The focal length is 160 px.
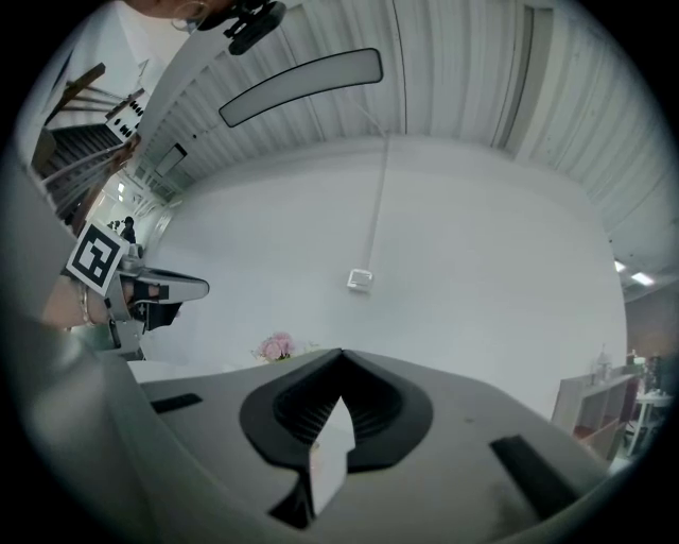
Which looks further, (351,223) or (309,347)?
(351,223)

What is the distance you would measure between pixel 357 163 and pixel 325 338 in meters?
1.097

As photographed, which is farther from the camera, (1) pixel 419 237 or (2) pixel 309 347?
(1) pixel 419 237

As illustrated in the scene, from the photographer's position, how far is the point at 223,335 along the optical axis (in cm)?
74.1

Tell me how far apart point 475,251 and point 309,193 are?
0.979 metres

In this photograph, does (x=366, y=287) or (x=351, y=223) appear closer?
(x=366, y=287)

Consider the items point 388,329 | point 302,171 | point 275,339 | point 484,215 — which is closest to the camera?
point 275,339

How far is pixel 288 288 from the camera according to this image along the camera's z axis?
740 mm

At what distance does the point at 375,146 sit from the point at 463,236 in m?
0.940

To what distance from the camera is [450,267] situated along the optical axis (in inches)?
22.97

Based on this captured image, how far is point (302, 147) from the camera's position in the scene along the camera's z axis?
4.331 ft

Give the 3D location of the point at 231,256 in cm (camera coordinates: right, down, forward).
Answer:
(-72.1, -8.6, 95.3)

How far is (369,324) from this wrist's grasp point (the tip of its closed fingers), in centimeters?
52.0

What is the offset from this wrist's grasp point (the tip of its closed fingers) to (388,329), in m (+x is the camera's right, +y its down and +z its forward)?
(0.191, 0.172, 0.454)

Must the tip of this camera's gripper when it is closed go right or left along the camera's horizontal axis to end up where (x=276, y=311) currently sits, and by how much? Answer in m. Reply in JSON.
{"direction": "left", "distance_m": 0.289}

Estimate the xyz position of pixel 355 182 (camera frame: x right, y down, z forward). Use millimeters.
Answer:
(101, -534, 906)

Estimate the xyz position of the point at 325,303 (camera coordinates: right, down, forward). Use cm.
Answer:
(-6.0, 14.3, 66.5)

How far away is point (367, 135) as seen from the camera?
112.9cm

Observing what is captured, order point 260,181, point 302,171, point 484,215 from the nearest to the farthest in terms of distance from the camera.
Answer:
point 484,215 < point 302,171 < point 260,181

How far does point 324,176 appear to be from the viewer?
1.010 meters

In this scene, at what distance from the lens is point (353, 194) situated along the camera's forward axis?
86.5 centimetres

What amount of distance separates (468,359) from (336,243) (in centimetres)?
73.5

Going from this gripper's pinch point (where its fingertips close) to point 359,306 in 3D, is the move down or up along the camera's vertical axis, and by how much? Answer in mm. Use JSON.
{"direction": "down", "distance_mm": 95}

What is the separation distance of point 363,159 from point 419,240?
29.22 inches

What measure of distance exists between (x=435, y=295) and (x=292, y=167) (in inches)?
54.62

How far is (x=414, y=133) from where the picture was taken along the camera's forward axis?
3.261 ft

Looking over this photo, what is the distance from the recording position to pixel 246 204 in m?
1.154
